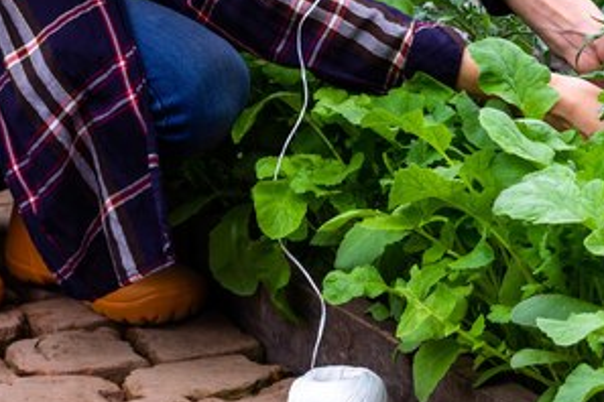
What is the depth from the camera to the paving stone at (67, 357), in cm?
304.1
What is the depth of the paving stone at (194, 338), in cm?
309.8
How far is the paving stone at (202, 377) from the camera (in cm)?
292.8
